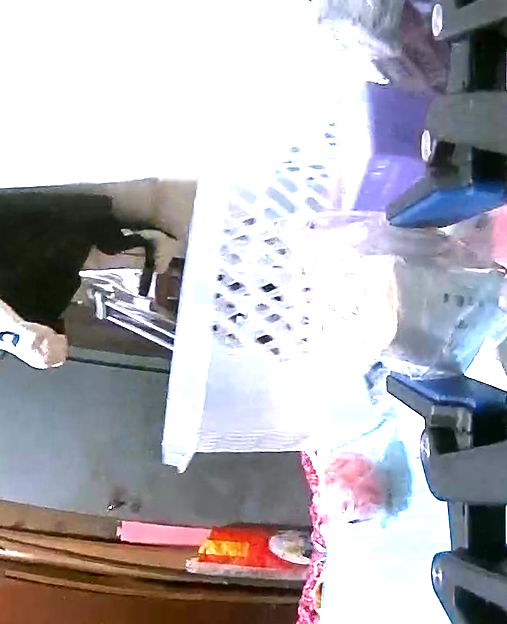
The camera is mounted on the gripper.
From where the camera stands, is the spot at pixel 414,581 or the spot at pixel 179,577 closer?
Closer: the spot at pixel 414,581
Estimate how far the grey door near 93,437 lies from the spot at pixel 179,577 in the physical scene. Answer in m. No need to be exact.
Around 0.8 meters.
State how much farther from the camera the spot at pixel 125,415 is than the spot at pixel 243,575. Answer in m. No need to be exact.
Roughly 0.4 meters farther from the camera.
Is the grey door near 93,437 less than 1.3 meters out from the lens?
no
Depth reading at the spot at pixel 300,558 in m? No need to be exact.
About 2.4 meters from the camera.
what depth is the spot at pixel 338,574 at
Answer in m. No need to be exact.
Its depth is about 0.4 meters.
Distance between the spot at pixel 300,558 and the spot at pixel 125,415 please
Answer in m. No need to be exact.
I'd say 1.1 meters.
